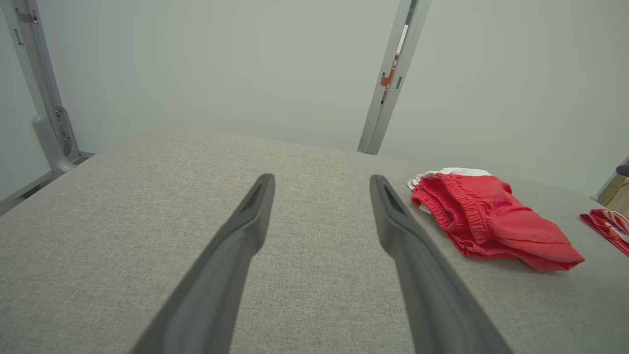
Q1. how far the point at (549, 44) from the point at (136, 275)
[cm]
A1. Around 105.2 cm.

Q2. What's the z-distance of the point at (557, 216) from the camera? [cm]
A2. Looks like 40.3 cm.

Q3. Tell me the distance from the viewpoint to the point at (136, 275). [cm]
A3. That's 19.7 cm.

